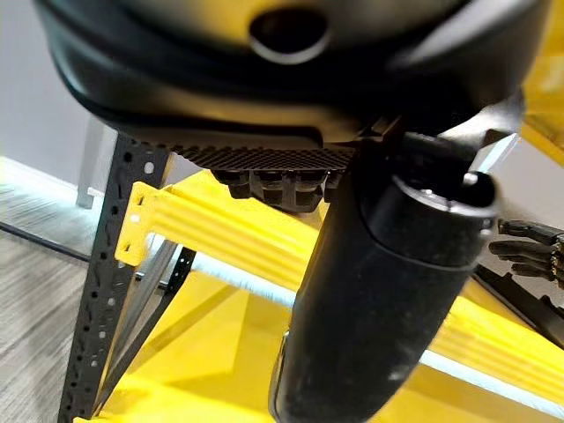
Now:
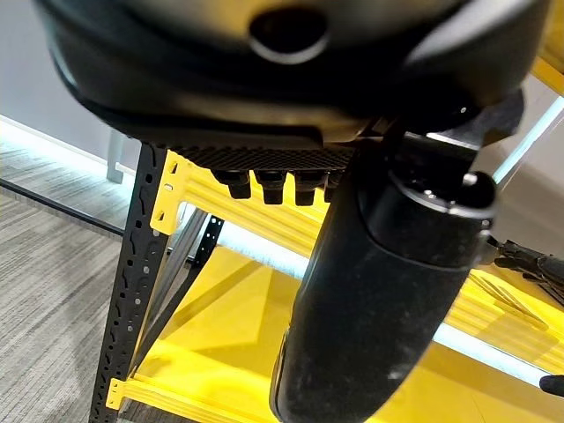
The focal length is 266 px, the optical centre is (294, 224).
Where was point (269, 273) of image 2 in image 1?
[246, 297]
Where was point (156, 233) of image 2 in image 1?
[121, 264]
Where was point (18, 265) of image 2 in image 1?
out of view
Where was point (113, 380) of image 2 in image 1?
[77, 419]
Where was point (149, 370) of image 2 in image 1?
[115, 407]
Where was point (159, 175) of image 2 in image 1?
[125, 206]
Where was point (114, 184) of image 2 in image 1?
[83, 210]
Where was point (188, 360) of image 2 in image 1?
[158, 394]
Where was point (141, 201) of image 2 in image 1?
[108, 231]
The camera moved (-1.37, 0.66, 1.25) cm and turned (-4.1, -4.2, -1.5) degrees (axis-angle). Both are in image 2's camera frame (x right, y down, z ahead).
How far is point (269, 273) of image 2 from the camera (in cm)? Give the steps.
Same point in image 1: (246, 297)
Lens distortion: small
With the camera's turn undone = (246, 297) rotated by (4.1, 4.2, 1.5) degrees = (265, 275)
Parallax in x = 265 - 269 = -4 px, too small to triangulate
Depth ≈ 77.9 cm
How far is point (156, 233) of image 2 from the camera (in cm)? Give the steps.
Same point in image 1: (121, 264)
Lens distortion: small
With the camera's turn undone = (121, 264) rotated by (4.1, 4.2, 1.5) degrees = (148, 239)
Parallax in x = 148 - 156 = -8 px, too small to triangulate
Depth ≈ 33.5 cm
